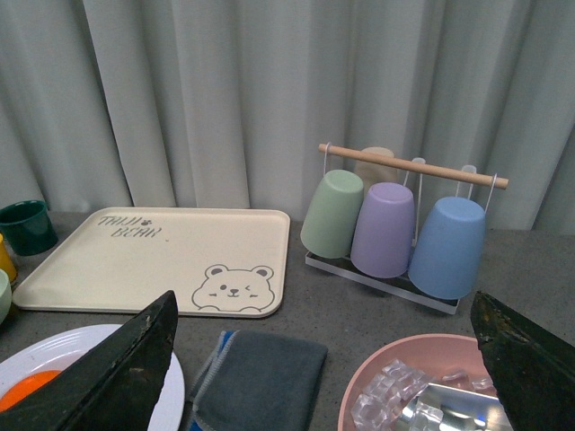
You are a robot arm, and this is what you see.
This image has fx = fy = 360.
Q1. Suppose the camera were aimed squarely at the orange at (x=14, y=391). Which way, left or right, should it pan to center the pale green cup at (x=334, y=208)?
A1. right

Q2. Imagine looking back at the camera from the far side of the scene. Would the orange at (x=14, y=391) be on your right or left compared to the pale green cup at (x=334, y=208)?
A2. right

